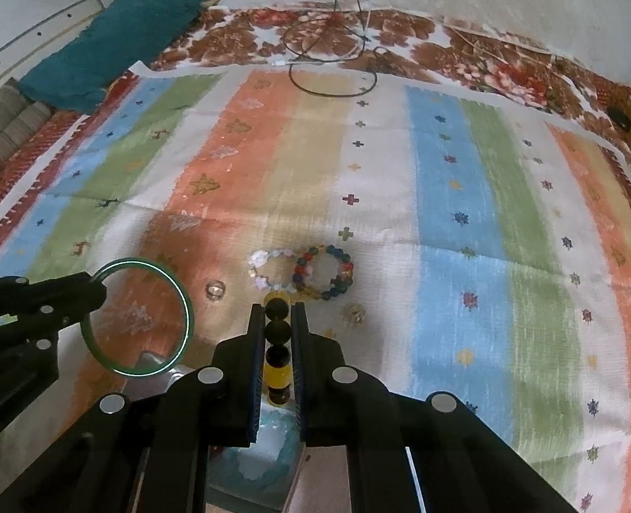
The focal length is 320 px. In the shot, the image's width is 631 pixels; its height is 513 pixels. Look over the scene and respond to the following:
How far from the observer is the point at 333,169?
410 mm

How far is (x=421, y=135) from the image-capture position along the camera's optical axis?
0.457 metres

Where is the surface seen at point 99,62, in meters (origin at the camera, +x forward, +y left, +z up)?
(0.539, 0.523, 0.480)

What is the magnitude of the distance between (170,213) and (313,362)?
33.9 cm

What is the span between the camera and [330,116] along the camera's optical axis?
18.83 inches

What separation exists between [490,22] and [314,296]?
937 mm

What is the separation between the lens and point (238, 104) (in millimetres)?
501

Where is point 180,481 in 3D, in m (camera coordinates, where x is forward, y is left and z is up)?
(0.046, 0.024, -0.044)

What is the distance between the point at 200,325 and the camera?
0.289 m

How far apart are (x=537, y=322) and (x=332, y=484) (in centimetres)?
26.8

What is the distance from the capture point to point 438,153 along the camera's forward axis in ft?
1.425

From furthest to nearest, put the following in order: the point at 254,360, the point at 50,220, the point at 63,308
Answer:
the point at 50,220 → the point at 63,308 → the point at 254,360

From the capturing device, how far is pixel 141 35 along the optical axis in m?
0.595

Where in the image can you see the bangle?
(188,320)

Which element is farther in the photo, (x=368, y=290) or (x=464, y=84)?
(x=464, y=84)

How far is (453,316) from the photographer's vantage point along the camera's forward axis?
11.63 inches

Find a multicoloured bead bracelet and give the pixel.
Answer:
[325,271]

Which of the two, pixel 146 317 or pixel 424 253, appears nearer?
pixel 146 317

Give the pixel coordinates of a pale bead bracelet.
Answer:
(263, 266)

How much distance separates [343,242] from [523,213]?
0.880ft
